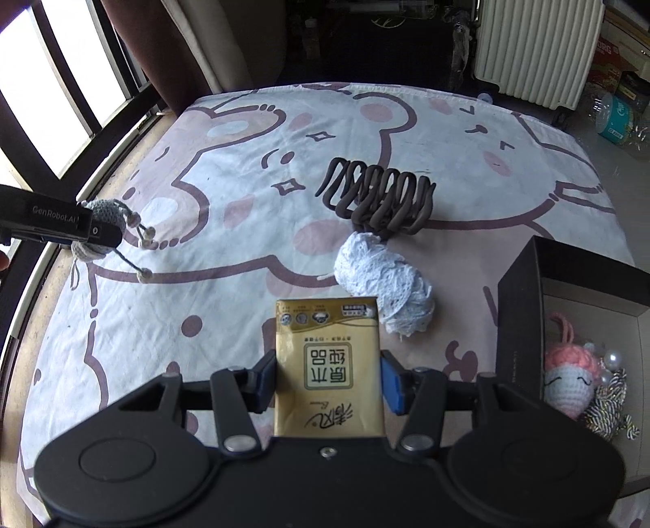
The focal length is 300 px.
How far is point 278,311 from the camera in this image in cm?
13.7

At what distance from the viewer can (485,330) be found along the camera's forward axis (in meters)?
0.21

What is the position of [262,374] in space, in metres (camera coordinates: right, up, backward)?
(-0.025, -0.033, -0.103)

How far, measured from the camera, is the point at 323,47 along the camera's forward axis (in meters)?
0.61

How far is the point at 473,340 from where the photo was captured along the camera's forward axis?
0.694 ft

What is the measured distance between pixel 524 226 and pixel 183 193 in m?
0.39

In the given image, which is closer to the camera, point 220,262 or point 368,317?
point 368,317

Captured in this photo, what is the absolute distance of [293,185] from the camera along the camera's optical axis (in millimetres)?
305

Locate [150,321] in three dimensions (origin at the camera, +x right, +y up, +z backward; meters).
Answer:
(-0.168, -0.037, -0.245)

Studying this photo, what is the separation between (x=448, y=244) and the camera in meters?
0.26

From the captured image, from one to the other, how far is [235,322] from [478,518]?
22.7 cm

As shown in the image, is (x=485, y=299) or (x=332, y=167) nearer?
(x=485, y=299)

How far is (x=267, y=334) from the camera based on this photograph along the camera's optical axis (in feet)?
0.75

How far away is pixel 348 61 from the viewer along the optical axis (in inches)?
24.92

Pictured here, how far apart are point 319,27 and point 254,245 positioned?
692mm

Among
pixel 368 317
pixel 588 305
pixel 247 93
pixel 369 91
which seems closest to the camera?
pixel 368 317

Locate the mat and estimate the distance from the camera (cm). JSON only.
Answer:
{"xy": [244, 284], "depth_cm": 25.2}

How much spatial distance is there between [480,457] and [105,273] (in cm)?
38.0
